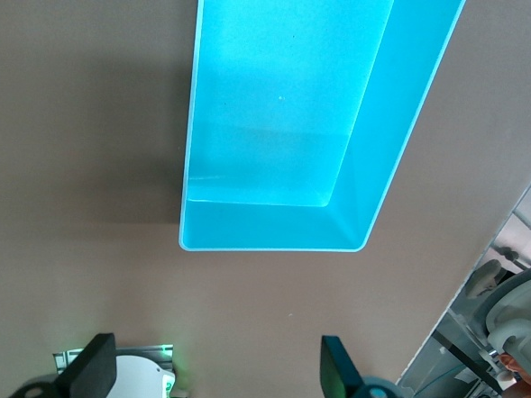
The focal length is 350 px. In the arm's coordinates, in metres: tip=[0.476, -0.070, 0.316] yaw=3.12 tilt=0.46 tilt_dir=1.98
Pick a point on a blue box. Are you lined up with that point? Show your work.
Blue box: pixel (309, 89)
Spot straight below the gripper: (186, 168)
Gap right in the image: about 0.165 m
Gap up in the image: about 0.051 m
Image right, in the arm's axes = (cos(yaw), sin(yaw)) = (cos(3.12), sin(3.12)) = (-1.000, 0.022)
Image up, in the arm's axes = (-sin(yaw), cos(yaw)) = (-0.022, -1.000)
Move = gap right * image right + gap up * image up = 0.165 * (-1.000, 0.022) + 0.051 * (-0.022, -1.000) = (-0.166, -0.047) m
Target = tip + move = (0.476, -0.070) + (-0.166, -0.047) = (0.310, -0.117) m
Distance to move = sqrt((-0.166)^2 + (-0.047)^2) = 0.173 m
Lined up (within 0.02 m)? 0.173 >= 0.02, so no
